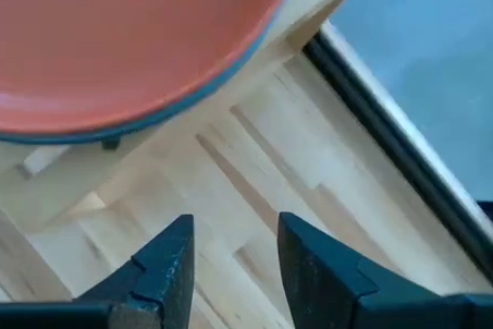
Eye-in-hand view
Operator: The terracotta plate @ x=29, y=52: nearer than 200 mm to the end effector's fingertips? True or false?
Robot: True.
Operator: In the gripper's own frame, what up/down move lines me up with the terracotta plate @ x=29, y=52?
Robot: 50 mm up.
